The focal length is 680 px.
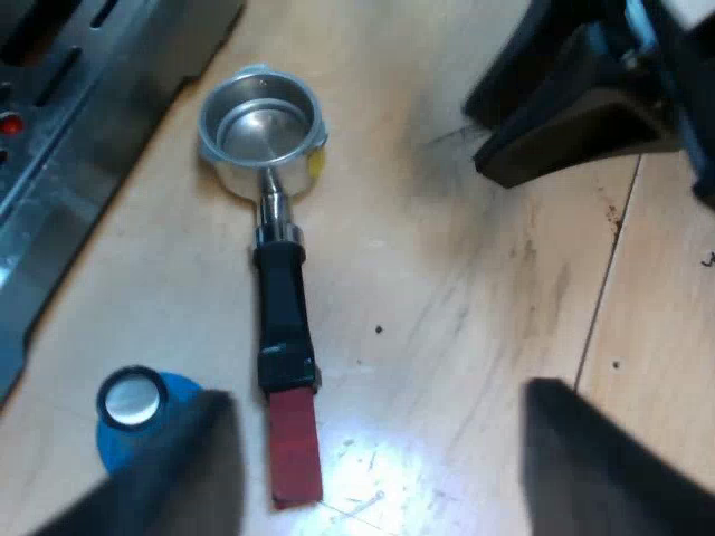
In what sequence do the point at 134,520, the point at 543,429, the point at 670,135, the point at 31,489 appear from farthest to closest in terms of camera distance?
the point at 31,489, the point at 670,135, the point at 543,429, the point at 134,520

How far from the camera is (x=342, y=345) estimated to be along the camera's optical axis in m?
0.33

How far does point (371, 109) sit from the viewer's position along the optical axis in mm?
389

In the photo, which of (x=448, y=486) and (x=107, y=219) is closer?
(x=448, y=486)

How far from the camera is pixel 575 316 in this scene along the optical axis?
35.3 centimetres

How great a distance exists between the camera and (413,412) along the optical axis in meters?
0.32

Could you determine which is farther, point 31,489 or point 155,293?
point 155,293

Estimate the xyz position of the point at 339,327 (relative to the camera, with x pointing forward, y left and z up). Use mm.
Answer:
(335, 14, -21)

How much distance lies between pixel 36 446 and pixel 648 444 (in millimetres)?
282

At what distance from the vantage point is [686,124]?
0.666ft

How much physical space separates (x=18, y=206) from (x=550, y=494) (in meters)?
0.25

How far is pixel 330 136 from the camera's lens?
1.240ft

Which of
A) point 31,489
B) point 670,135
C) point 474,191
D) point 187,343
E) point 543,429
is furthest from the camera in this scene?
point 474,191

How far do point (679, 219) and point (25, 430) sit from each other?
1.154ft

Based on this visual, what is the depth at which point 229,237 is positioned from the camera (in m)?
0.35

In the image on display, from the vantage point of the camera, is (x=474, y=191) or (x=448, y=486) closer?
(x=448, y=486)

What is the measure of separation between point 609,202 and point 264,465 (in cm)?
23.6

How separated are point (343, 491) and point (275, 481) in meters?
0.03

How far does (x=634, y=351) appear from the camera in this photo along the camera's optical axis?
34.9cm

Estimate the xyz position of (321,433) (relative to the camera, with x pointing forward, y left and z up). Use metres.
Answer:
(0.313, 0.021, -0.069)

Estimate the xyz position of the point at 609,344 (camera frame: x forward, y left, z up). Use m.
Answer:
(0.349, -0.124, -0.030)

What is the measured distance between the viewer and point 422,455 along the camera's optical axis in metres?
0.32

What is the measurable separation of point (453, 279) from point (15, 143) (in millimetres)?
211
